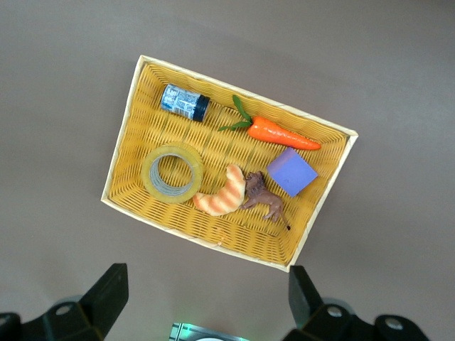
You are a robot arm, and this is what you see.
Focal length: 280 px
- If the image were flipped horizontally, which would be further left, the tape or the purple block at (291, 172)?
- The purple block.
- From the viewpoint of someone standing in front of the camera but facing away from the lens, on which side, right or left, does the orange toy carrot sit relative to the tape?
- Right.
